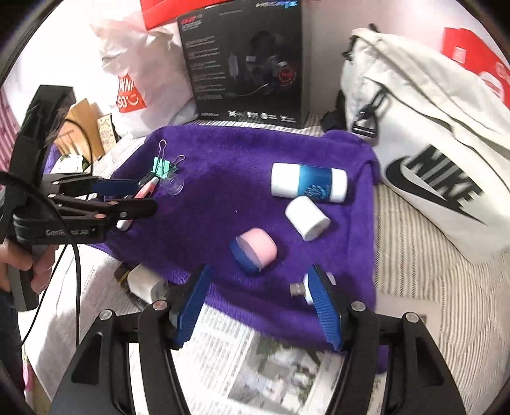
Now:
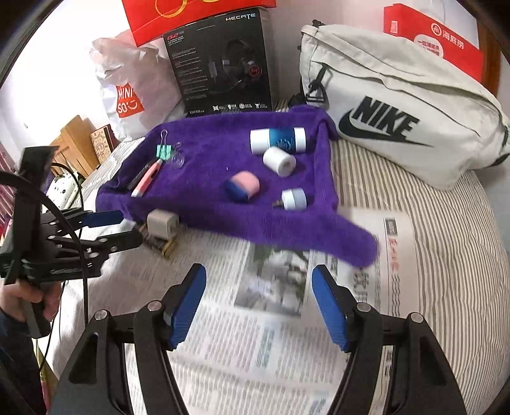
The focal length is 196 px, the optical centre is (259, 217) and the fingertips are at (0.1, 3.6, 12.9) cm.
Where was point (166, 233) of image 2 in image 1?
[150, 300]
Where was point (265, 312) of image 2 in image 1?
[261, 409]
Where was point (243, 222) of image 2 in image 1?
[248, 305]
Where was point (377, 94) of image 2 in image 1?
[441, 144]
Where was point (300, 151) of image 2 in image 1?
[334, 201]
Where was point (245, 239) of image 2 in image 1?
[249, 326]
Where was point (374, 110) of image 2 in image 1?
[435, 165]
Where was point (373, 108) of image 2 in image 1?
[435, 162]
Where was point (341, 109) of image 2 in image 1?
[394, 151]
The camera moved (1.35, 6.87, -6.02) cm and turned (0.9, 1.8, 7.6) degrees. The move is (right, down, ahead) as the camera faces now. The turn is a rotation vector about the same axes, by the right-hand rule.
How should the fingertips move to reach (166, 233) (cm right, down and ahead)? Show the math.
Match in image 1: (150, 300)
Lens distortion: too large to triangulate
Estimated depth ≈ 19.7 cm
Right of the camera ≈ -10.2 cm
Down from the camera ≈ 1.8 cm
Offset = (right, down, depth) − fingertips = (-10.2, 1.8, 19.7) − (0.1, 3.6, 12.9) = (-10.3, -1.8, 6.8) cm
Would the fingertips close on that exact spot? no
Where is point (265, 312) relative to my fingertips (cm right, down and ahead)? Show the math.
Match in image 1: (261, 409)
Lens distortion: too large to triangulate
Estimated depth ≈ 15.6 cm
Right of the camera ≈ 0.6 cm
Down from the camera ≈ 8.2 cm
Offset = (right, down, depth) − fingertips = (0.6, 8.2, 15.6) − (0.1, 3.6, 12.9) = (0.5, 4.6, 2.7) cm
Would the fingertips close on that exact spot? no
